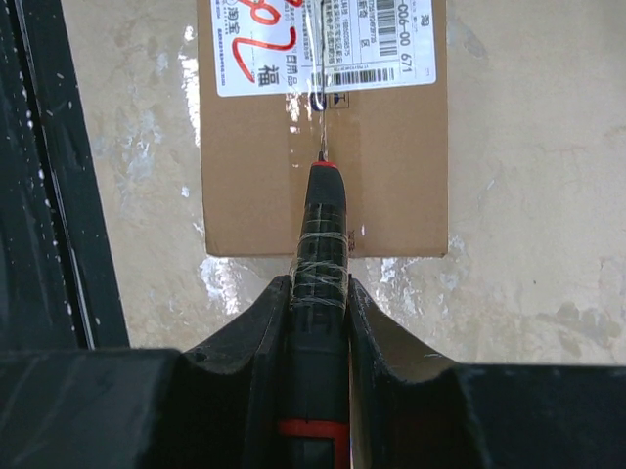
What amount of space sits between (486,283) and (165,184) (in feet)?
0.92

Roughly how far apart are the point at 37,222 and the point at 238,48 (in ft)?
0.75

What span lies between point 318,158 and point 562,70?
0.800ft

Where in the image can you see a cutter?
(323,220)

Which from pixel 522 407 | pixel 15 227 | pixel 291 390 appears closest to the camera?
pixel 522 407

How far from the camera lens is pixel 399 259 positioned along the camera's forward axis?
322mm

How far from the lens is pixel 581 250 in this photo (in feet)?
1.06

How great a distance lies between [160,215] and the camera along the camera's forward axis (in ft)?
1.05

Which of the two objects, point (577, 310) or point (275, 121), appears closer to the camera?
point (275, 121)

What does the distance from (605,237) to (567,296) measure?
0.06 metres

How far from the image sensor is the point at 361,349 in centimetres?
8.8

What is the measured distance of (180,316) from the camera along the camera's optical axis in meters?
0.32

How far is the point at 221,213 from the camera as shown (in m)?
0.23

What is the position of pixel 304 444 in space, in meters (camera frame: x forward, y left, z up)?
(0.093, 0.004, -0.050)

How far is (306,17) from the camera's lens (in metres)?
0.22

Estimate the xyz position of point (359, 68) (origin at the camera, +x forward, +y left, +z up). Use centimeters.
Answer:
(22.5, -2.3, 10.1)

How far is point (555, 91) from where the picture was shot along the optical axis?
31.9 cm

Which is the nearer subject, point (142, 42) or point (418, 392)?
point (418, 392)
